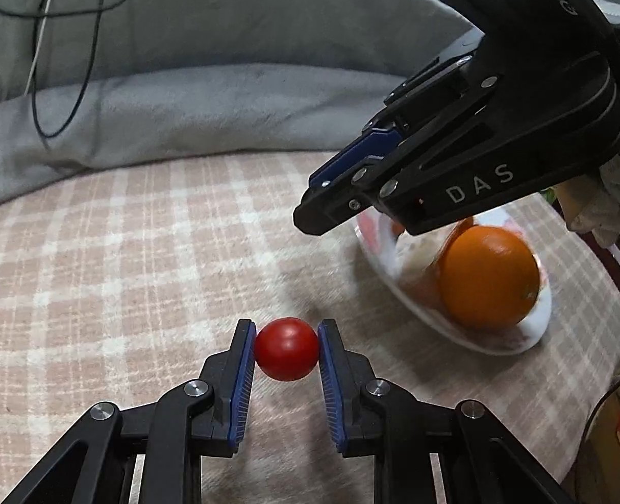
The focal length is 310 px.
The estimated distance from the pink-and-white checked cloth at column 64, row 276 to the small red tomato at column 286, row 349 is 14.9 cm.
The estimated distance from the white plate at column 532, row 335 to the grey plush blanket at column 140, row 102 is 33.2 cm.
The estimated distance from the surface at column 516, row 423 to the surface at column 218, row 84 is 34.3 cm.
